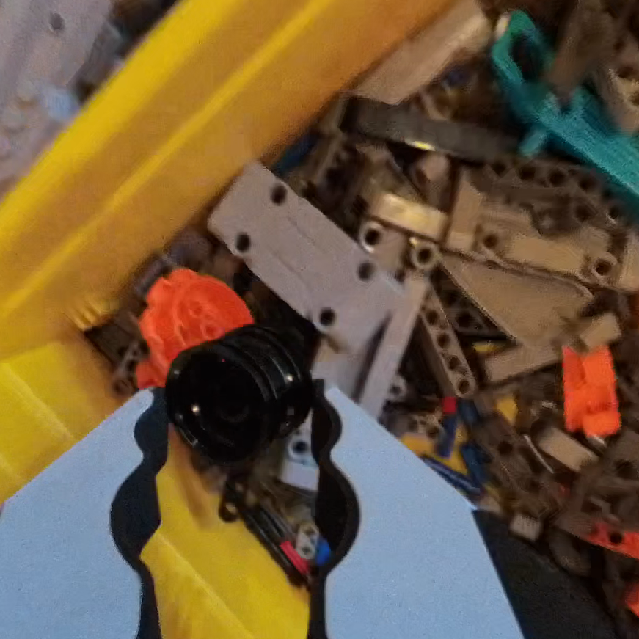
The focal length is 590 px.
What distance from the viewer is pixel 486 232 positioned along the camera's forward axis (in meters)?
0.181

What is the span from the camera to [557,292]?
188 millimetres

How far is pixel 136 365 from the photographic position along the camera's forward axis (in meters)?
0.190

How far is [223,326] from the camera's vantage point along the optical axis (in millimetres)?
175

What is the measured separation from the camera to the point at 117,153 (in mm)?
107

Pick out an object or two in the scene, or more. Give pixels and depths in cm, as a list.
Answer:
- yellow bin (225, 60): 11.0 cm
- black ribbed wheel (235, 402): 14.2 cm

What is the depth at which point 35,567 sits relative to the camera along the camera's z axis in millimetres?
74
